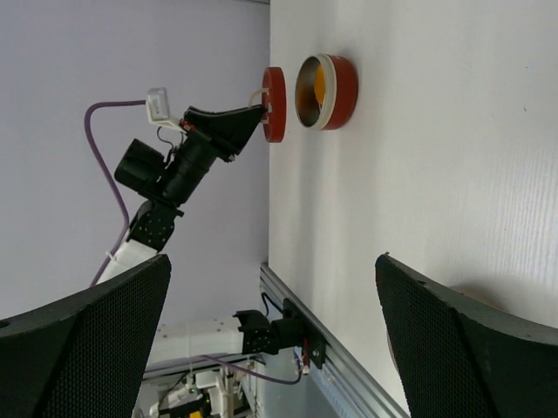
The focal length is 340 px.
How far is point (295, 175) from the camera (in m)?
0.745
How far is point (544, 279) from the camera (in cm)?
28.0
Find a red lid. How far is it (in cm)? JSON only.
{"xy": [274, 100], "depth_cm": 49.8}
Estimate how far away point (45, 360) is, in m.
0.069
